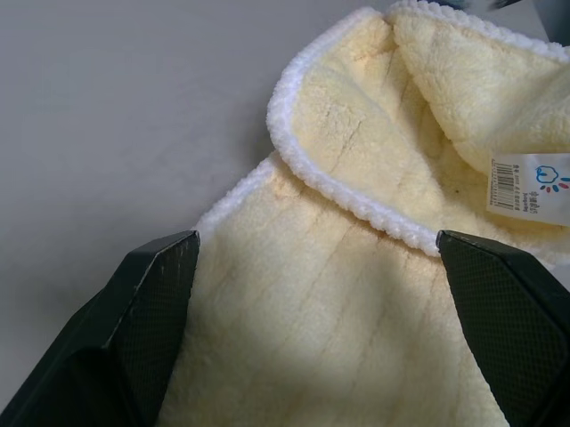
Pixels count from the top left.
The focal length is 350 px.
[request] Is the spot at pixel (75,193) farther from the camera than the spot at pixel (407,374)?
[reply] yes
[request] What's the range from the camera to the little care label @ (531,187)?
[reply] Around 12.7cm.
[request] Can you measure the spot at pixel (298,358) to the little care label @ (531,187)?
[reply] Estimated: 10.5cm.
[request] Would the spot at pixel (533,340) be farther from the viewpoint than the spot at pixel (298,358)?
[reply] no
